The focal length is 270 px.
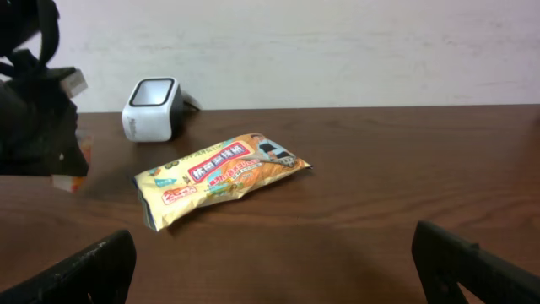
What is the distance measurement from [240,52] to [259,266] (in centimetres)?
41.8

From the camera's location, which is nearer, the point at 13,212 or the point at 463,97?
the point at 13,212

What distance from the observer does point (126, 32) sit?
0.536m

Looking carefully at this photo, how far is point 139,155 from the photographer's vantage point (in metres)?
0.463

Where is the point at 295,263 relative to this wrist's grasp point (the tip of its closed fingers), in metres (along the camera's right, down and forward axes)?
(0.028, 0.078, 0.178)

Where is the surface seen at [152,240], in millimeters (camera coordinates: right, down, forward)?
(-130, 101, 307)

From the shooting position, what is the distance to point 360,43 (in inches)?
20.80

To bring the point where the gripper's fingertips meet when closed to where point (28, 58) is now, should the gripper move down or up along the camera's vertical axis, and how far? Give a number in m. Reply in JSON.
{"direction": "up", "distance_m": 0.129}

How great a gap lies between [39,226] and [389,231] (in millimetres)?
416

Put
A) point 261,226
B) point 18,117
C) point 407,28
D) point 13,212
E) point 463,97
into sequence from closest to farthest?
point 18,117 < point 261,226 < point 13,212 < point 407,28 < point 463,97

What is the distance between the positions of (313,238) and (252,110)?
371 millimetres

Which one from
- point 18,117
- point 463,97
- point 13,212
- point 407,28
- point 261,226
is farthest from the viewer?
point 463,97

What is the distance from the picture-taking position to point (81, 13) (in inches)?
20.51

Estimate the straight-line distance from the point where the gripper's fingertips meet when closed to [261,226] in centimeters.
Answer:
22.8

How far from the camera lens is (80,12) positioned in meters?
0.521

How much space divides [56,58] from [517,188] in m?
0.836

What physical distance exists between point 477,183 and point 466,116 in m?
0.234

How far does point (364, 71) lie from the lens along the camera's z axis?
1.826 ft

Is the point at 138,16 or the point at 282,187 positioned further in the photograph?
the point at 138,16

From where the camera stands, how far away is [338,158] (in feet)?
1.412

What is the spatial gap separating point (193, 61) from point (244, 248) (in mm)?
414

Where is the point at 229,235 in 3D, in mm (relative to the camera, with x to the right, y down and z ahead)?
(-43, 95, 308)

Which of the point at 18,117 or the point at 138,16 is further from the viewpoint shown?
the point at 138,16

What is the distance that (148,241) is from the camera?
0.306 metres

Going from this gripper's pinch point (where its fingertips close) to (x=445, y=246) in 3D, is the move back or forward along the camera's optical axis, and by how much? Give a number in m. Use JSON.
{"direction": "back", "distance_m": 0.017}

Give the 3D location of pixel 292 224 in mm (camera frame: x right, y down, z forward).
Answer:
(29, 85, 318)

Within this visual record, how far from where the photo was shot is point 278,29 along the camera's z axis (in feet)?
1.713
